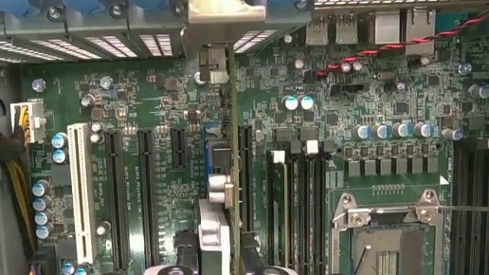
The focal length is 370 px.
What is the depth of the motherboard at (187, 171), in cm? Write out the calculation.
Real span ≈ 27.8 cm
Opposite edges: (31, 172), (458, 170)
Apparent span = √((458 − 31)² + (172 − 170)²) = 427 px
Depth = focal length × real span / apparent span = 370 × 27.8 / 427 = 24.1 cm
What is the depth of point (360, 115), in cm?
23.8
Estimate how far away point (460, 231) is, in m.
0.25
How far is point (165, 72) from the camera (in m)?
0.23
